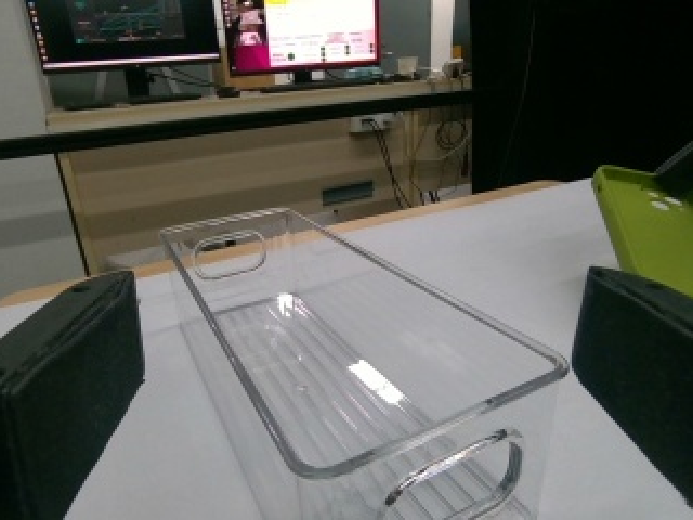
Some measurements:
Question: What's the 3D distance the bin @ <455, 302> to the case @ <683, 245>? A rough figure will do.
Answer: 213 millimetres.

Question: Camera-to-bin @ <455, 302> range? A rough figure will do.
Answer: 202 millimetres.

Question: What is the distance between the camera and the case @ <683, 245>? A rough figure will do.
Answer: 323 millimetres.

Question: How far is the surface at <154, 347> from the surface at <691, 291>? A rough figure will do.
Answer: 331 millimetres.

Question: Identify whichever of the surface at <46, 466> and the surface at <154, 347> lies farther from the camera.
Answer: The surface at <154, 347>.

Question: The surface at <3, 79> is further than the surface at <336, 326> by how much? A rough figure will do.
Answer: 768 millimetres.

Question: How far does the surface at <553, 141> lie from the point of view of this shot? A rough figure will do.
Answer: 1617 millimetres.

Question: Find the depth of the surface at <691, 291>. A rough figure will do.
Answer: 281 millimetres.

